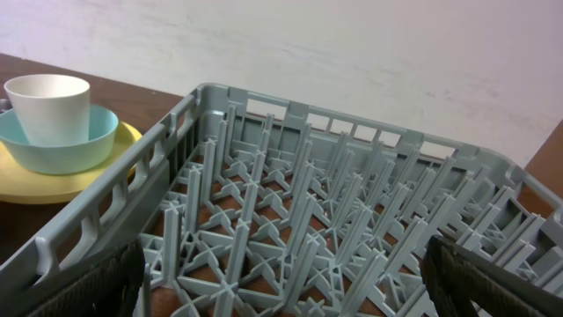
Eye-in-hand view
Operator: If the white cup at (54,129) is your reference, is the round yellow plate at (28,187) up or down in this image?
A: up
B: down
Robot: B
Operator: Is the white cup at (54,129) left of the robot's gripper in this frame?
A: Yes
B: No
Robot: A
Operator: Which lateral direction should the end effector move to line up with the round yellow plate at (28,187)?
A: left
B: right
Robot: A
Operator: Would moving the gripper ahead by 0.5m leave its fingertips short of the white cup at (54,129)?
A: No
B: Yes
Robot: A
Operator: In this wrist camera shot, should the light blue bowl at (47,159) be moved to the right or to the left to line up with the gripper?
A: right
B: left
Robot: A
